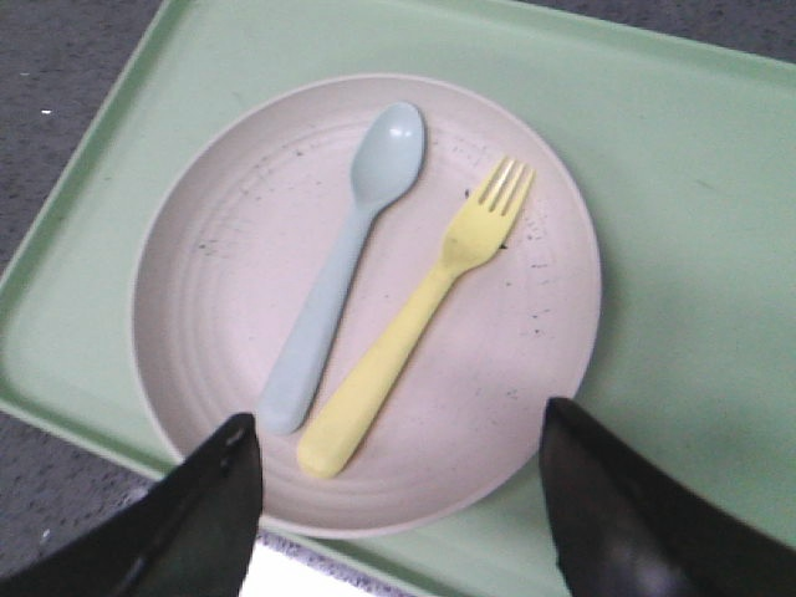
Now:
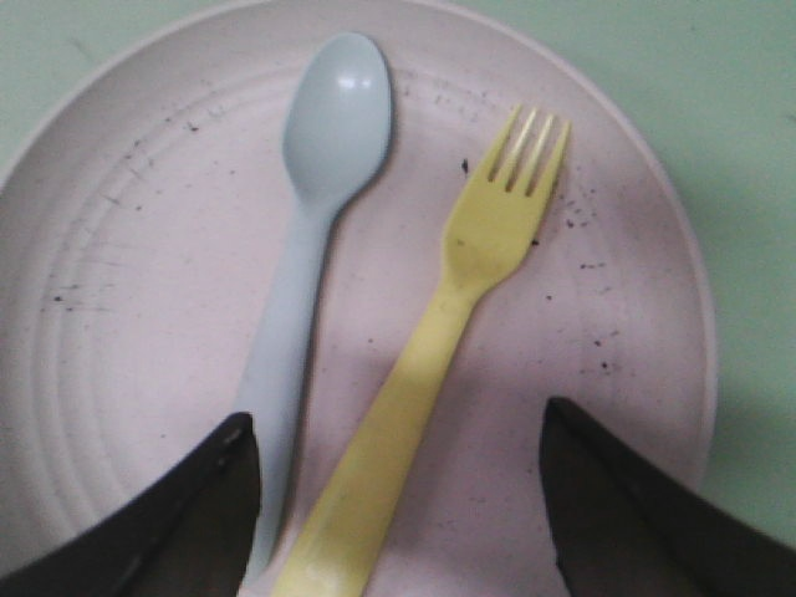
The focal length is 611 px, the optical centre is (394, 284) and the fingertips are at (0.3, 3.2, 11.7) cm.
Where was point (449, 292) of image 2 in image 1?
[439, 269]
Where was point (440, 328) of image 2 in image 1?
[430, 290]
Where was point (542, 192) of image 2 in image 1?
[512, 214]
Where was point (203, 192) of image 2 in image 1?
[298, 193]
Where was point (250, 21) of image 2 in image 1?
[343, 90]
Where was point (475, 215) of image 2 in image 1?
[466, 224]
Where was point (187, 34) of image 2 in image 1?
[304, 95]
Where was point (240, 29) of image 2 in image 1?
[337, 95]
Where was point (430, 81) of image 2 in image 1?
[452, 137]
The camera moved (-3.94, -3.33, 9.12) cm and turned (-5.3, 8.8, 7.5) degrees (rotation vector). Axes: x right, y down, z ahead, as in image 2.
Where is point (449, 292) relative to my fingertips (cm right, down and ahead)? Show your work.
Same point in image 1: (439, 269)
Lens distortion: small
With the camera's turn undone = (439, 269) rotated by (5.3, -8.8, -7.5) degrees = (339, 213)
Parallax in x = 339 - 449 = -110 px
Pixels from centre = 339 - 394 = -55 px
Depth = (focal length × move right - pixels from centre × move ahead) / parallax = (611 × (-3.94) - (-55) × 9.12) / (-110) = (-2407.34 - (-501.6)) / (-110) = -1905.74 / (-110) = 17.3 cm
Right of the camera = (x - centre x) × depth / focal length = (449 - 394) × 17.3 / 611 = 1.6 cm
Down from the camera = (y - centre y) × depth / focal length = (292 - 284) × 17.3 / 611 = 0.2 cm
From the fingertips = (right, down, depth) - fingertips = (1.6, 0.2, 17.3) - (0.3, 3.2, 11.7) = (1.3, -3.0, 5.6) cm
If I closed now, would that point be between the fingertips? no
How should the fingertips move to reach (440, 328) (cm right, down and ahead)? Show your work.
Same point in image 1: (430, 290)
Lens distortion: small
With the camera's turn undone = (430, 290) rotated by (5.3, -8.8, -7.5) degrees = (333, 235)
Parallax in x = 333 - 440 = -107 px
Pixels from centre = 333 - 394 = -61 px
Depth = (focal length × move right - pixels from centre × move ahead) / parallax = (611 × (-3.94) - (-61) × 9.12) / (-107) = (-2407.34 - (-556.32)) / (-107) = -1851.02 / (-107) = 17.3 cm
Right of the camera = (x - centre x) × depth / focal length = (440 - 394) × 17.3 / 611 = 1.3 cm
Down from the camera = (y - centre y) × depth / focal length = (328 - 284) × 17.3 / 611 = 1.2 cm
From the fingertips = (right, down, depth) - fingertips = (1.3, 1.2, 17.3) - (0.3, 3.2, 11.7) = (1.0, -2.0, 5.6) cm
If I closed now, would that point be between the fingertips? no
